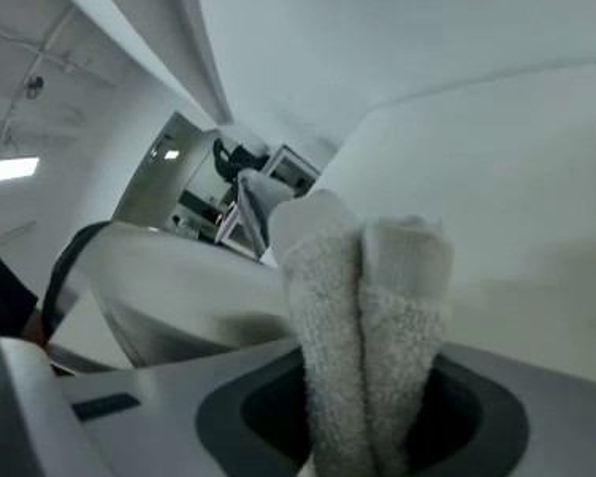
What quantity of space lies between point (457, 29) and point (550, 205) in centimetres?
23.3

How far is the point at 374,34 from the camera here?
26.4 centimetres

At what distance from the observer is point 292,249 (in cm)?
8.5

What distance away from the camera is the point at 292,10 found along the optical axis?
0.322 m

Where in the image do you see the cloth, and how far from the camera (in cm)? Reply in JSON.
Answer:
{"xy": [366, 301], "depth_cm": 7.2}

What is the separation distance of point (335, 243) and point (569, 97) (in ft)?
0.727

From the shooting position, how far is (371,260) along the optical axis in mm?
74

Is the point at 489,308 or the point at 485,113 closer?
the point at 489,308

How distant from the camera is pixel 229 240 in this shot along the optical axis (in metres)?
2.041

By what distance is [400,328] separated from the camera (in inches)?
2.60

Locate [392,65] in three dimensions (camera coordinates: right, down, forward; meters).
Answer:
(0.138, -0.279, 0.305)

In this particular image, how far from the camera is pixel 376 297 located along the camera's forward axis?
70mm

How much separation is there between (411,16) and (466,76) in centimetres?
10.9

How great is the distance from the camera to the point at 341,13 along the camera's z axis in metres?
0.264

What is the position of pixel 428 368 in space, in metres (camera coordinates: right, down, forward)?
(0.038, 0.042, 0.064)

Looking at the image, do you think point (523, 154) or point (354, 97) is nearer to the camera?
point (523, 154)

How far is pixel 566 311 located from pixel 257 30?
705 mm
